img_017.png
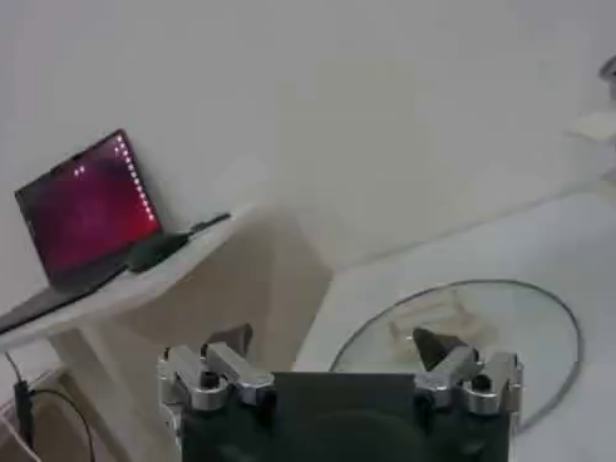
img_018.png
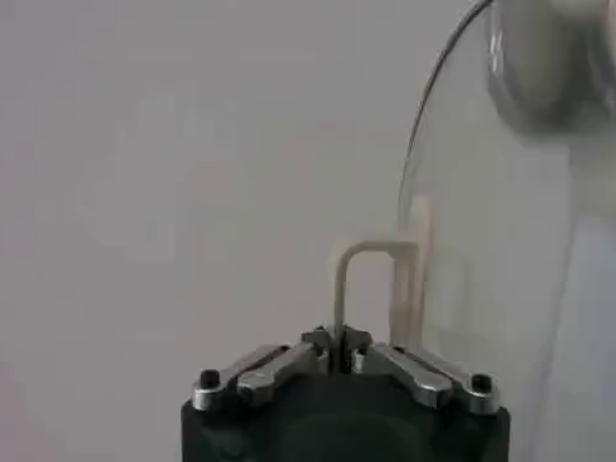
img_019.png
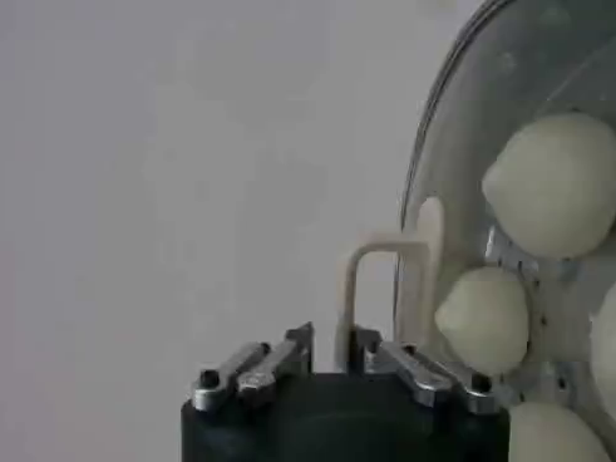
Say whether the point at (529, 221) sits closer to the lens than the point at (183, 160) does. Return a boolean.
true

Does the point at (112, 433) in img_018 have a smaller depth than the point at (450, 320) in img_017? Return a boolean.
false

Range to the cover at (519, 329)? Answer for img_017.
0.433 metres

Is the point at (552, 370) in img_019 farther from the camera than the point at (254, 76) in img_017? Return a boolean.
false

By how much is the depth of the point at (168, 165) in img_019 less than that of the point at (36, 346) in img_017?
0.727 metres

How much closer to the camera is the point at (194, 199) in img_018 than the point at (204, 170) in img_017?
0.297 metres

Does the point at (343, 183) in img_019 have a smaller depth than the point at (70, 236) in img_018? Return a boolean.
true

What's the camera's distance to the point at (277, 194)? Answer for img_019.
0.530 metres

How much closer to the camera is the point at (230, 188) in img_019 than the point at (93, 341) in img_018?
0.117 metres

